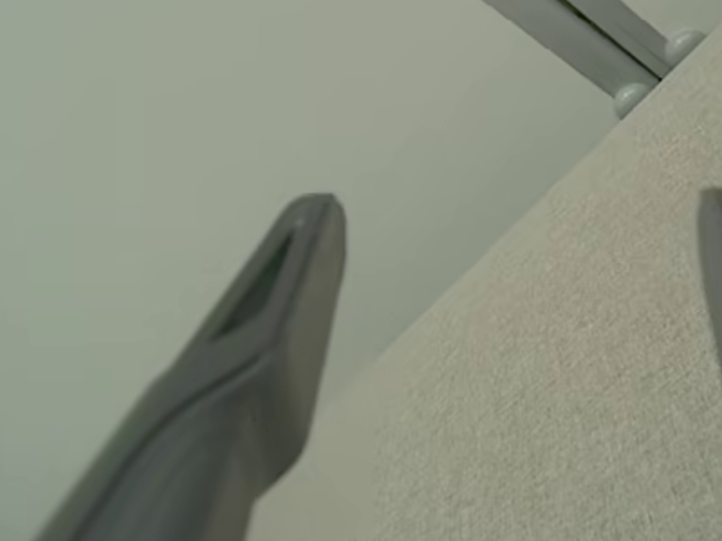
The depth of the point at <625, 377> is 13.7 inches.
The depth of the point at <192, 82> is 31.6 inches.
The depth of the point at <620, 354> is 14.1 inches.
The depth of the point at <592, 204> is 17.7 inches.
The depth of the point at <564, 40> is 29.2 inches.
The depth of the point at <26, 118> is 33.3 inches.
